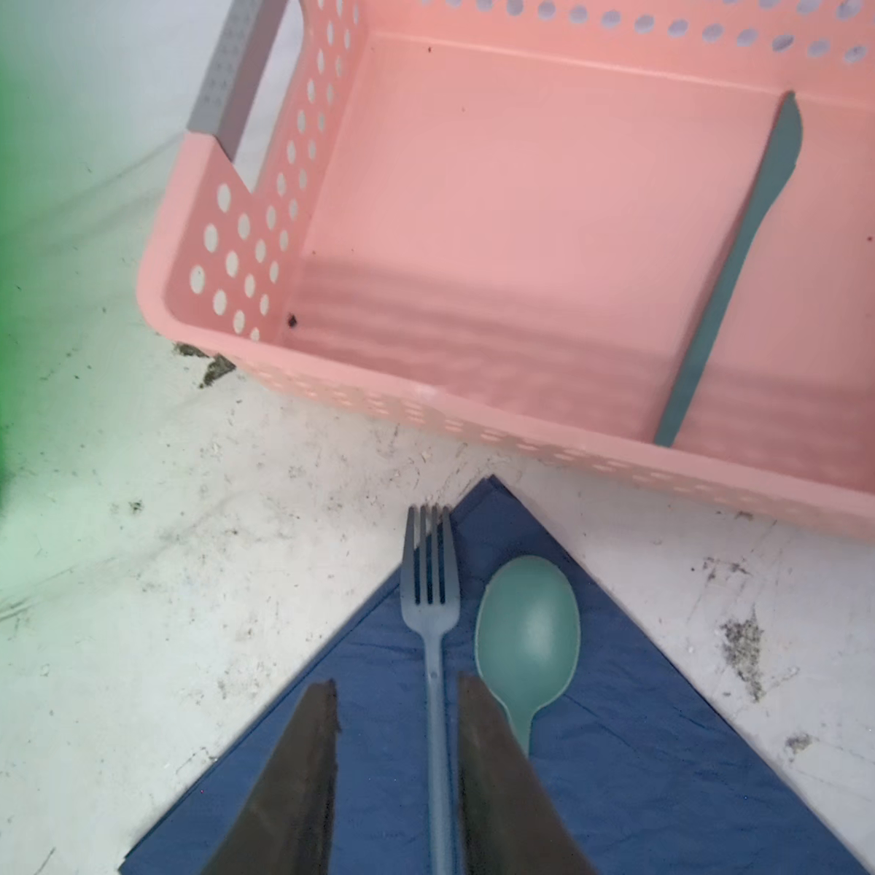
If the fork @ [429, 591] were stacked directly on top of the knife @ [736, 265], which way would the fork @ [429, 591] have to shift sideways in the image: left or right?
right
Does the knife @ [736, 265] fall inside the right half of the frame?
yes
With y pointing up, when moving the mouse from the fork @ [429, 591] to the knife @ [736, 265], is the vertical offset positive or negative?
positive
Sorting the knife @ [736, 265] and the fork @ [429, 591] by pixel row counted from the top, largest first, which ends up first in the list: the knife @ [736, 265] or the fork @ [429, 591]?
the fork
